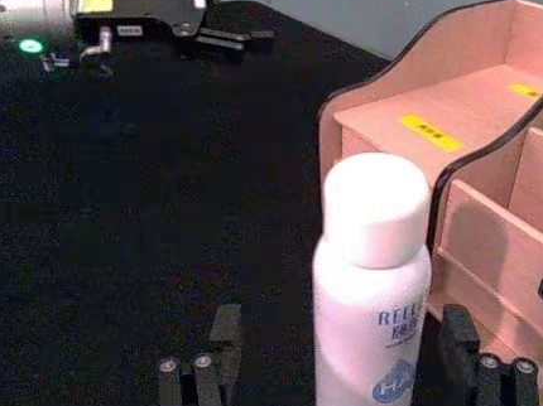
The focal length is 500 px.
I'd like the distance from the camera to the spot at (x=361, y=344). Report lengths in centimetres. The depth is 18.3 centimeters.
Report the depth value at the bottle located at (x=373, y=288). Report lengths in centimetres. That's 16.8 centimeters.
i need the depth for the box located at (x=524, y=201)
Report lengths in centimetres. About 28.2 centimeters.
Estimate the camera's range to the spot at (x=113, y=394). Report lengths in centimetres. 27.6 centimeters, roughly.
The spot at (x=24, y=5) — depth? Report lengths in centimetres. Estimated at 36.7 centimeters.
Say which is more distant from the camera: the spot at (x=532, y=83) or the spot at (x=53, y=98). The spot at (x=53, y=98) is further away.
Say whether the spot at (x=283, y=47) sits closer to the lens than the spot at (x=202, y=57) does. No
